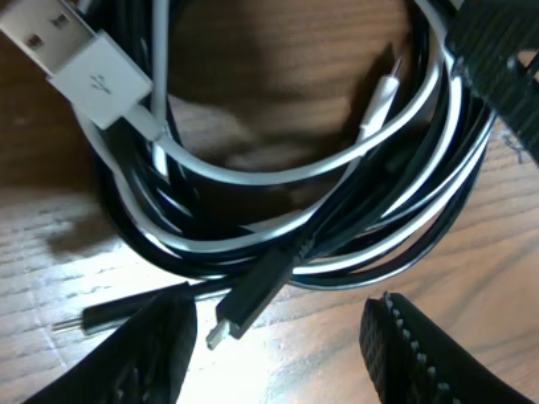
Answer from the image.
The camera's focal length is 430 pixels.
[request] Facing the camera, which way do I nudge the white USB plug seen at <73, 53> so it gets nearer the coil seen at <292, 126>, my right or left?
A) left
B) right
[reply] A
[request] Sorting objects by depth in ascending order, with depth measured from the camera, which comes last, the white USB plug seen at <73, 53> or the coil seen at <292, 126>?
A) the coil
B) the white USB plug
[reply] A
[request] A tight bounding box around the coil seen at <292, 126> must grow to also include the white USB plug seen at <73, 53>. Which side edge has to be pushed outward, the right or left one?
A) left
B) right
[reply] A
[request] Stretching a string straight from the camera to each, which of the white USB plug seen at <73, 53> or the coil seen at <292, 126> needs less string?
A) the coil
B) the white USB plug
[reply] B
